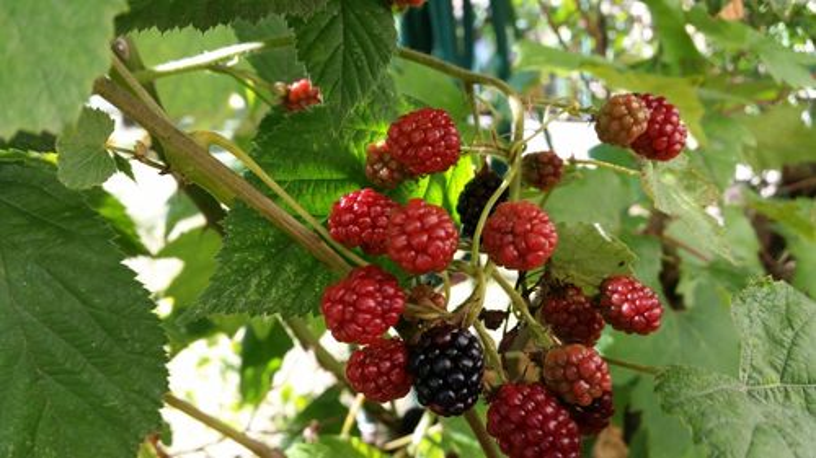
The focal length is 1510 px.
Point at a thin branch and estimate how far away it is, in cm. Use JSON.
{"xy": [214, 170], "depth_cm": 30.8}
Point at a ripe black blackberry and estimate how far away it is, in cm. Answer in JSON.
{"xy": [447, 370], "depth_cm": 29.2}
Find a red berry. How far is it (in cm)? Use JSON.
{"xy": [363, 305], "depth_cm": 29.4}
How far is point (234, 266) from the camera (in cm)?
32.1
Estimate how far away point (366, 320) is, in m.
0.294
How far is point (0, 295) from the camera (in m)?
0.315
